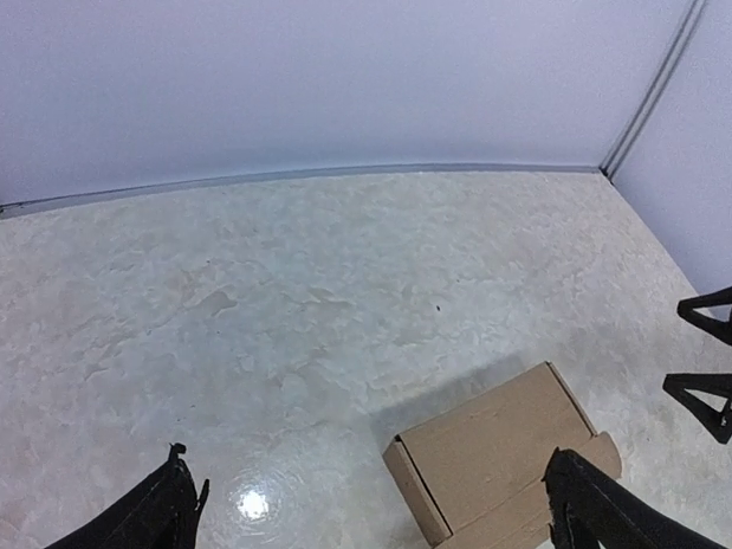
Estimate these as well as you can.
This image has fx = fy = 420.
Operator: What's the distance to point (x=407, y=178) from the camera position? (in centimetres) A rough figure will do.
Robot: 62 centimetres.
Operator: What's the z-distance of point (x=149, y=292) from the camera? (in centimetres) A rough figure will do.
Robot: 41 centimetres.
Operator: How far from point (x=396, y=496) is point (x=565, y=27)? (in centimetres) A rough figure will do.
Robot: 67 centimetres.
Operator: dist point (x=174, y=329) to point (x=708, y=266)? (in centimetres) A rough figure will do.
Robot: 90 centimetres.
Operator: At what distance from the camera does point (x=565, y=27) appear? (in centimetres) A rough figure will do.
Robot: 52 centimetres.
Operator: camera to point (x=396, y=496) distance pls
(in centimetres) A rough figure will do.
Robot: 33 centimetres.
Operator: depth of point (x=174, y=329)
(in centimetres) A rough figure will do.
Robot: 39 centimetres.
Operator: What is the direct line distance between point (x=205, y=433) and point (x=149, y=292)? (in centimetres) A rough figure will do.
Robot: 17 centimetres.
